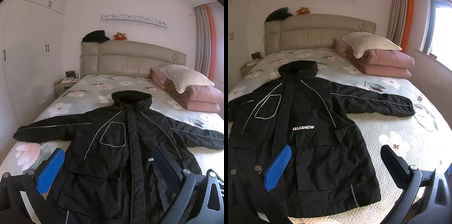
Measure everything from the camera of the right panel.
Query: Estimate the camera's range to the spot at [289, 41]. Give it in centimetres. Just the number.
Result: 124.6
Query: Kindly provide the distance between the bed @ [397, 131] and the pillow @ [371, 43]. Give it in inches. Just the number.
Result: 29.0
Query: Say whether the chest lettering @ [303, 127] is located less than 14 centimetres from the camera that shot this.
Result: No
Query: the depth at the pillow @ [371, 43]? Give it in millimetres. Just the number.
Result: 730
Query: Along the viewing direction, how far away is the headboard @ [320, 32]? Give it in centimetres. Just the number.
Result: 128.0
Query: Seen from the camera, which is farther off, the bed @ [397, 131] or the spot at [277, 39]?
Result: spot at [277, 39]
